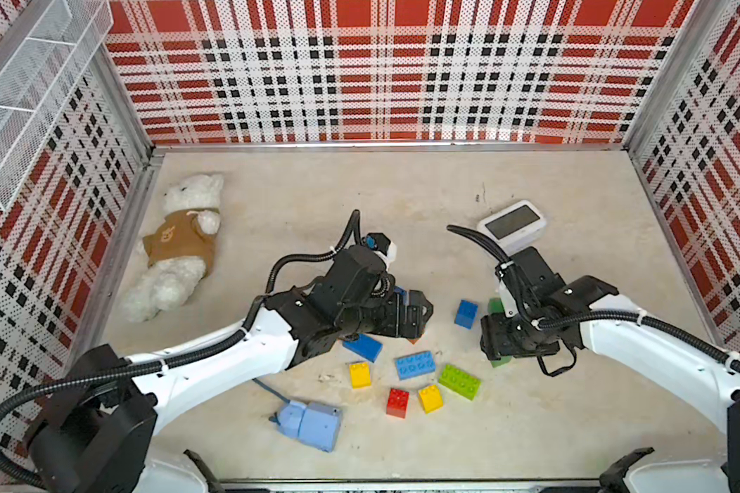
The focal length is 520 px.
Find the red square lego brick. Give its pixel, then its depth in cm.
(398, 401), 82.1 cm
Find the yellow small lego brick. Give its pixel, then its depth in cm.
(430, 397), 84.8 cm
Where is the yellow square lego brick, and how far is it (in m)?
(360, 373), 0.867 m
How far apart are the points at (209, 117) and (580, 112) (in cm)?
88.3
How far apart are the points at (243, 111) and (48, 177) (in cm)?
44.0
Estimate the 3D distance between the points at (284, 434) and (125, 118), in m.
0.773
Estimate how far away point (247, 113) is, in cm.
122.6
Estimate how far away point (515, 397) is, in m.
0.864
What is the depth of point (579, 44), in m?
1.077
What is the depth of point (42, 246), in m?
0.894
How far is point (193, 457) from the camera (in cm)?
66.9
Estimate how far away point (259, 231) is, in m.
1.090
